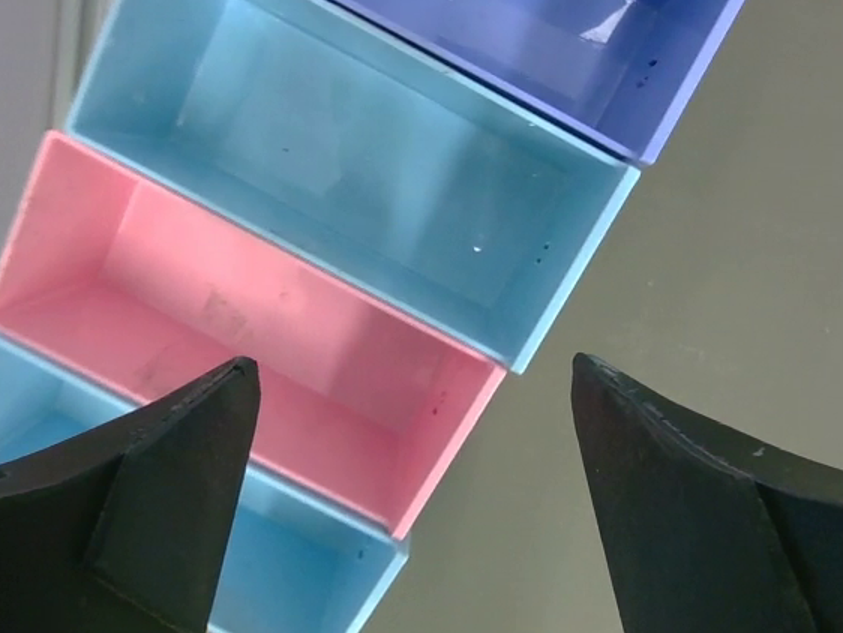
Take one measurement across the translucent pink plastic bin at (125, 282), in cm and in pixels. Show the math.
Real span ≈ 16.6 cm
Edges: (15, 225), (454, 455)
Apparent span = √((454 - 15)² + (455 - 225)²) = 496 px
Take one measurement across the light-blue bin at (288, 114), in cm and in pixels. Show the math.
Real span ≈ 16.6 cm
Edges: (110, 19), (583, 270)
Apparent span = √((583 - 110)² + (270 - 19)²) = 535 px
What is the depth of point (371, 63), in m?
0.24
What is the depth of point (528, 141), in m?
0.22
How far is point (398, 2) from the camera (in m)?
0.24
